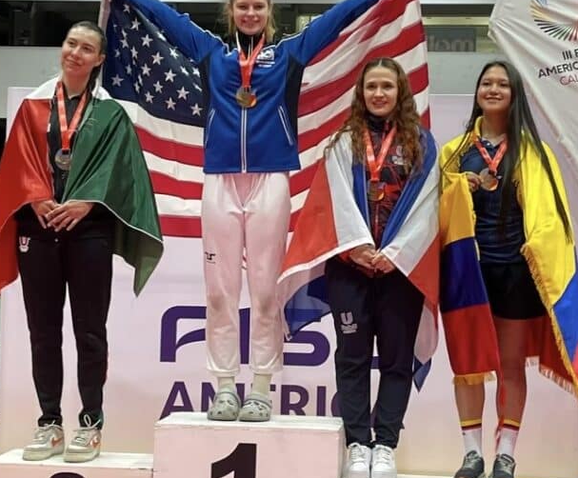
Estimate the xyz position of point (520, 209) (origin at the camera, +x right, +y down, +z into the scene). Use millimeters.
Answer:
(785, -99, 2705)

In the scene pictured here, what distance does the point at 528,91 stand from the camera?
143 inches

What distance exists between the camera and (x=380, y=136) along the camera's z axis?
2.63m

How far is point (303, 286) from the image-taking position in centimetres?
272

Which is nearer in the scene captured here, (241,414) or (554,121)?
(241,414)

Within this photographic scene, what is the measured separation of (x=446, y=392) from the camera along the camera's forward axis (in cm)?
365

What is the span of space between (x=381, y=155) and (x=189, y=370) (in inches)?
65.3

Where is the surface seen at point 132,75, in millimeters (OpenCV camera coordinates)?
(-659, -689, 3396)

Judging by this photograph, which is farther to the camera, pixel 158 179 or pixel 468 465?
pixel 158 179

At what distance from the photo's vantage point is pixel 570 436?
3603mm

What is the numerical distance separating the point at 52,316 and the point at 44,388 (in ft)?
0.81

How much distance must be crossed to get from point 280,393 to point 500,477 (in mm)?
1289

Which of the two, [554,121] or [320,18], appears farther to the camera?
[554,121]

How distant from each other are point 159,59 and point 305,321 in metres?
1.34

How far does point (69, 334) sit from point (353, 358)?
1785 mm

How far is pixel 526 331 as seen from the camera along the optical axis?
9.13 ft

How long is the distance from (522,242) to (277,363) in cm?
93

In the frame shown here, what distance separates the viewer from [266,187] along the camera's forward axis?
268 cm

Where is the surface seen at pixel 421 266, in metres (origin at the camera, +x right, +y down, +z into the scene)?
(0.42, 0.09, 2.52)

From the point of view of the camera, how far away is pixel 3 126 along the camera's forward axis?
1935cm

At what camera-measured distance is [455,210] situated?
8.48 ft
